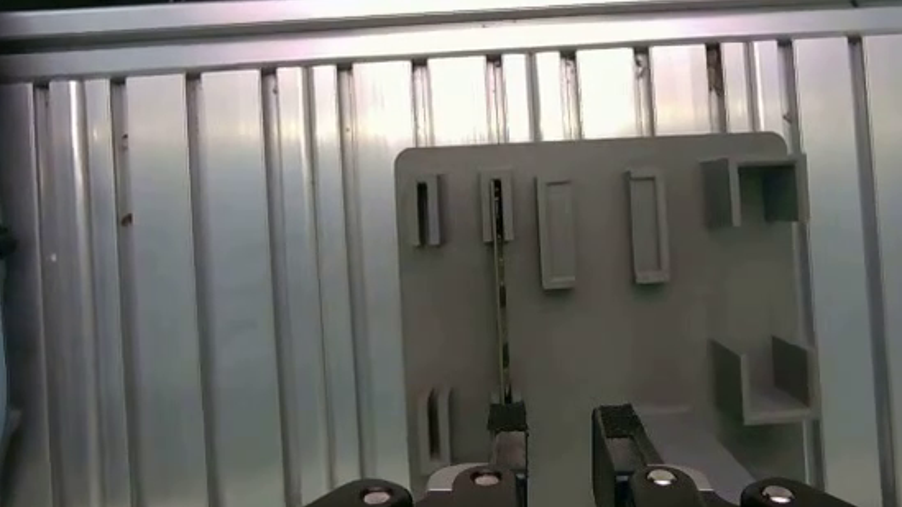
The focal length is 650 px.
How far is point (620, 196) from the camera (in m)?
0.339
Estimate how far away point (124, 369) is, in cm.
33.5
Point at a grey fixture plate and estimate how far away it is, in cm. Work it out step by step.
Location: (651, 246)
Edge pixels: (407, 357), (799, 339)
Span in the image = √((799 − 407)² + (357 − 339)²) = 392 px
Physical span ≈ 20.6 cm
Depth = focal length × physical span ÷ span in the image = 650 × 20.6 ÷ 392 = 34.2 cm
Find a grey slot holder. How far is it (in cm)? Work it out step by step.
Location: (776, 399)
Edge pixels: (713, 384), (812, 378)
Span in the image = √((812 − 713)² + (384 − 378)²) = 99 px
Physical span ≈ 4.8 cm
Depth = focal length × physical span ÷ span in the image = 650 × 4.8 ÷ 99 = 31.5 cm
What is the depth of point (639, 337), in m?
0.338
